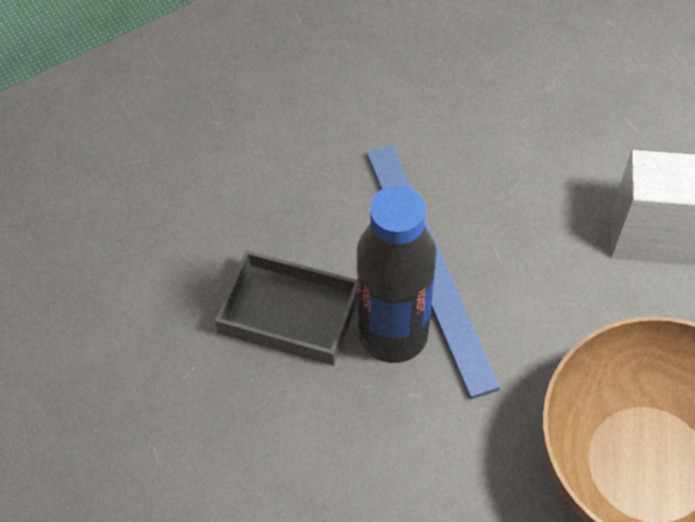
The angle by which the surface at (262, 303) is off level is 0 deg.
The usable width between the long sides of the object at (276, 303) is 51 millimetres.
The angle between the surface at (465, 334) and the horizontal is 0 deg.
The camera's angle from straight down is 31 deg.
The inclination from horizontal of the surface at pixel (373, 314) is 90 deg.
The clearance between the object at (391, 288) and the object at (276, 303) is 6 millimetres.
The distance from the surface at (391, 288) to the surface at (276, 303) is 128 millimetres.
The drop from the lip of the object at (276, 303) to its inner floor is 15 millimetres.
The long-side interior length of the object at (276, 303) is 76 millimetres.
